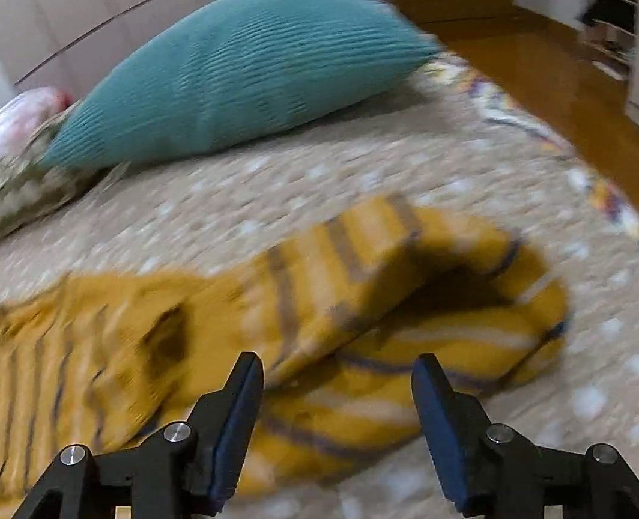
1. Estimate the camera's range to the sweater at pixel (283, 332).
19.0 cm.
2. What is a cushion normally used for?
It is used to support the head or body comfortably.
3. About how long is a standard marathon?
A standard marathon is about 42.2 kilometres long.
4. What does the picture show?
A two-fingered gripper is held over a yellow striped cloth item on a bed-like surface with a patterned cover, with a teal cushion behind it.
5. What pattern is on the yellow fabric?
It has stripes in dark and pale colours.
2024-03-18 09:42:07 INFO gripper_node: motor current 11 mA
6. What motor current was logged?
11 mA
